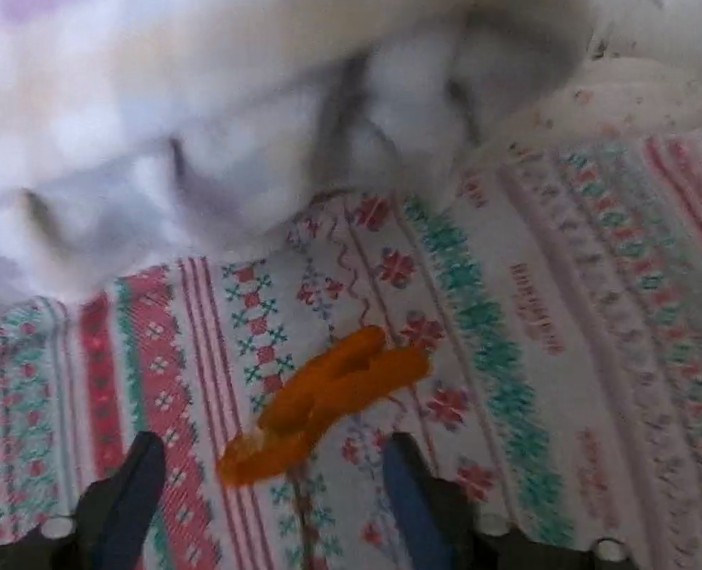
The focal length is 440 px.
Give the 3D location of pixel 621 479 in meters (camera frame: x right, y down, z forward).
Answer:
(0.114, 0.072, 0.139)

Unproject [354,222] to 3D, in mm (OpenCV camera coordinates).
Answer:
(2, -27, 192)

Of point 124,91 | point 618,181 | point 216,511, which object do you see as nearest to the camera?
point 124,91

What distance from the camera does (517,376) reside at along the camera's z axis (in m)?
0.161

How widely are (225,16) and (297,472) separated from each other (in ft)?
0.458

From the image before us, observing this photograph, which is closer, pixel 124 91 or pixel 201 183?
pixel 124 91

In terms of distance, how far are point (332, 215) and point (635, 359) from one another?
15.3 centimetres

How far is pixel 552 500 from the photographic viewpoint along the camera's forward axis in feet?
0.449

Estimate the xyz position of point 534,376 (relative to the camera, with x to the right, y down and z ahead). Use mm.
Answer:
(74, 34, 160)

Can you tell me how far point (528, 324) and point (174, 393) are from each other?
146 millimetres

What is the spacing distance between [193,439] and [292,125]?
0.115m

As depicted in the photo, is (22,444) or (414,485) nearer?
(414,485)

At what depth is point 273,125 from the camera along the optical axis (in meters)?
0.107

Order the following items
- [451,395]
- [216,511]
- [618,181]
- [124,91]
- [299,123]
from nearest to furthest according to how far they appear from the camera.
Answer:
1. [124,91]
2. [299,123]
3. [216,511]
4. [451,395]
5. [618,181]

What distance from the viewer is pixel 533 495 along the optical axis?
0.138 meters

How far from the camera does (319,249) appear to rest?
0.609 feet

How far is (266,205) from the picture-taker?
0.443 ft

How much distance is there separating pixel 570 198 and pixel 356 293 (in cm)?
12.7

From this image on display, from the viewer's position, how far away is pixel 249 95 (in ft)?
0.308

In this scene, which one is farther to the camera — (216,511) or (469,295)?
(469,295)

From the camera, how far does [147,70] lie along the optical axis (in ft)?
0.280

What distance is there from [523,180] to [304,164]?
13.2cm

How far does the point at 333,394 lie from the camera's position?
142 mm
